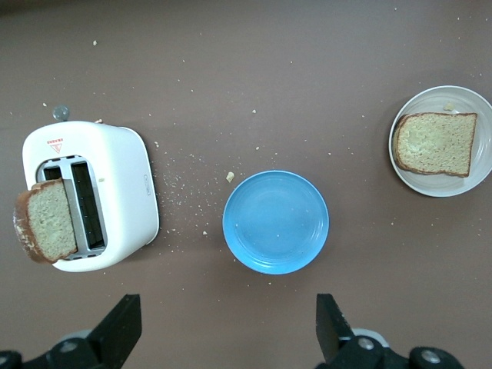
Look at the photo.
Input: If the toaster were removed, would the number of items to the right of the gripper, from the camera's view, go down?
A: no B: yes
Output: A: no
Input: Suppose the picture is shown in a mirror. Does the toaster then appear on the left?
A: no B: yes
Output: A: no
